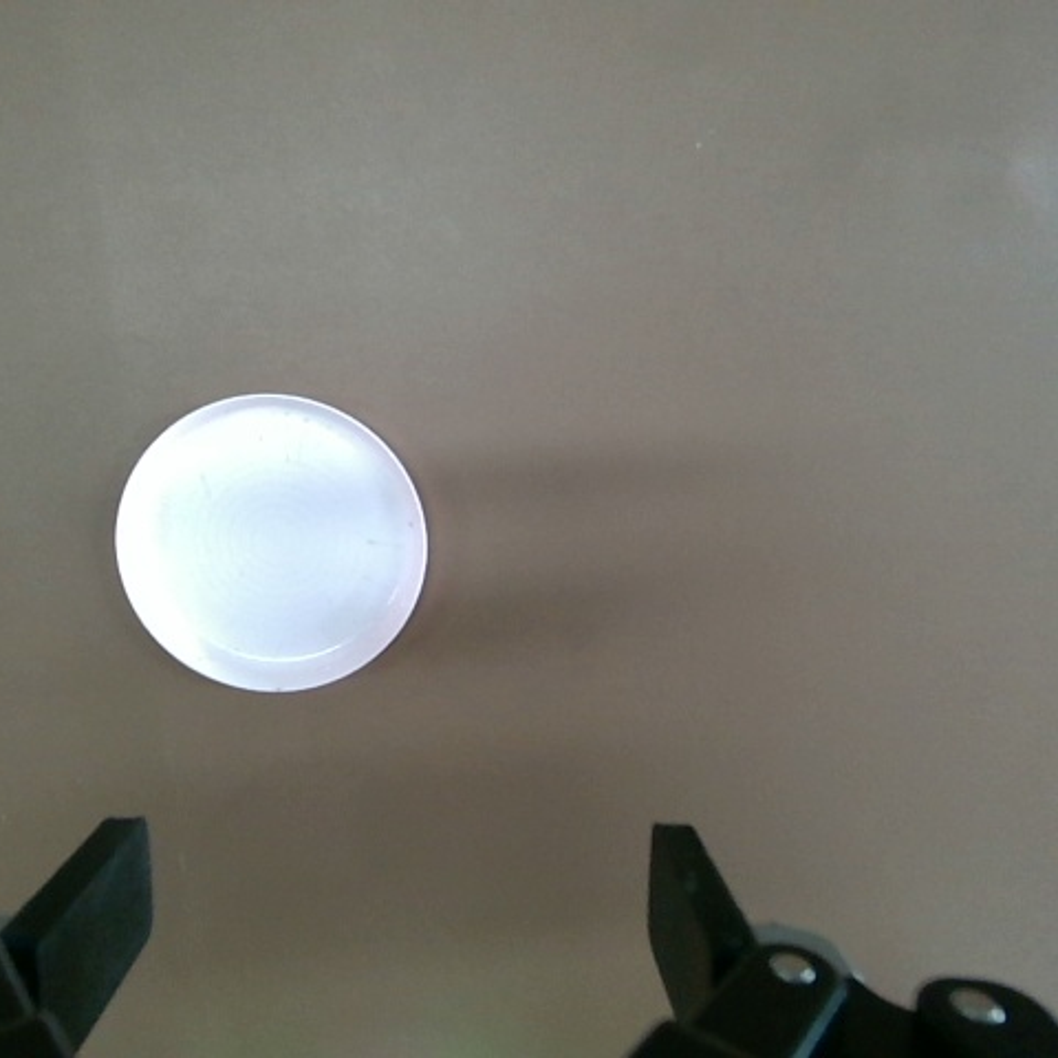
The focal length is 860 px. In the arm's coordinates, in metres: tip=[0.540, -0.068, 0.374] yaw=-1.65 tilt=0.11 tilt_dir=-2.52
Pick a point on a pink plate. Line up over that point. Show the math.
Pink plate: at (272, 541)
Spot straight below the gripper: (397, 512)
Offset right in the picture: about -0.078 m
Offset up in the picture: about -0.017 m
Picture right, in the arm's axes = (cos(yaw), sin(yaw)) = (cos(-1.65), sin(-1.65)) = (-0.079, -0.997)
Picture up, in the arm's axes = (-sin(yaw), cos(yaw)) = (0.997, -0.079)
Move = offset right * picture right + offset up * picture up = -0.078 * (-0.079, -0.997) + (-0.017) * (0.997, -0.079) = (-0.011, 0.079) m
Target = tip + move = (0.540, -0.068) + (-0.011, 0.079) = (0.529, 0.011) m
Length of the move = sqrt((-0.011)^2 + 0.079^2) = 0.080 m
Already lined up (within 0.02 m)? 0.080 >= 0.02, so no
